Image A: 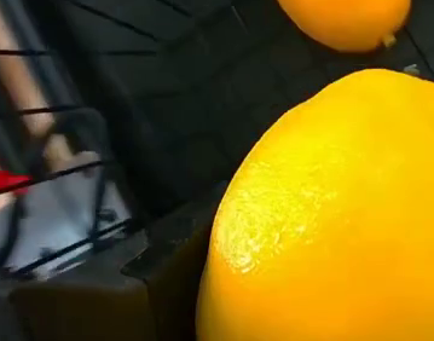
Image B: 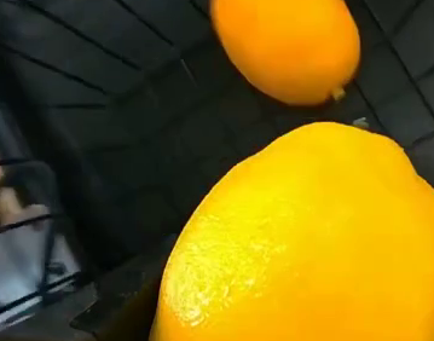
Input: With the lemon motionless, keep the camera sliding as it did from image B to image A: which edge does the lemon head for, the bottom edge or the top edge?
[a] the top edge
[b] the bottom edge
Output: [a] the top edge
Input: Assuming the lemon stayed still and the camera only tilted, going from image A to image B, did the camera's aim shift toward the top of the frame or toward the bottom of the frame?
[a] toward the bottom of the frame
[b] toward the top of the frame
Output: [b] toward the top of the frame
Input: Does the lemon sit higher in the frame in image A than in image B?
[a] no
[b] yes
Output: [b] yes
